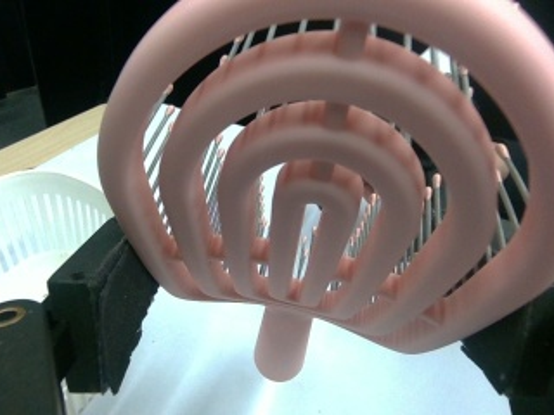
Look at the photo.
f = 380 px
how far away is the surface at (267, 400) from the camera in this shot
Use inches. The depth is 10.0 inches.
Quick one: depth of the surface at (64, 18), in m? Looks like 1.302 meters.
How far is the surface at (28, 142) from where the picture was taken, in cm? It's roughly 49.8 centimeters from the lens.
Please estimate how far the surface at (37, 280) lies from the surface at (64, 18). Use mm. My estimate is 1392 millimeters.
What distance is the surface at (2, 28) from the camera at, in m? That's 1.889 meters.
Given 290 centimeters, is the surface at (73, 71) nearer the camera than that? yes
